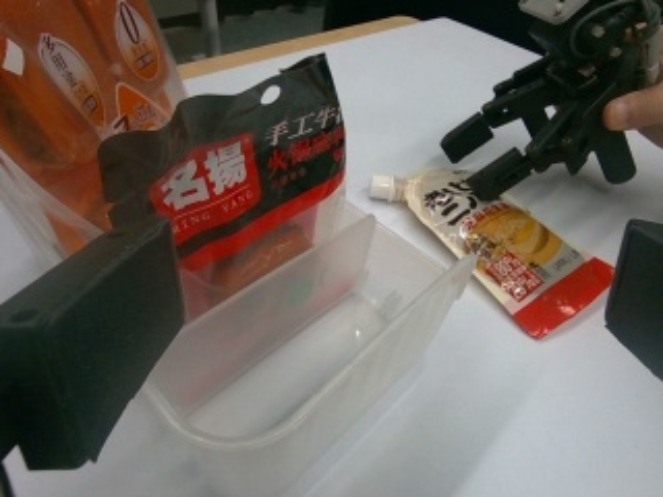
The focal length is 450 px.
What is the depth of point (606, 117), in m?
0.285
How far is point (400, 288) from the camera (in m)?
0.248
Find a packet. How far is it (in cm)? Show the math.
Pixel: (543, 278)
Opposite edges: (386, 176), (580, 307)
Size in the image = √((580 - 386)² + (307 - 176)²) = 234 px
Real size ≈ 15.9 cm
Distance = focal length × real size / size in the image = 450 × 15.9 / 234 = 30.6 cm
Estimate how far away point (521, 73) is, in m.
0.347
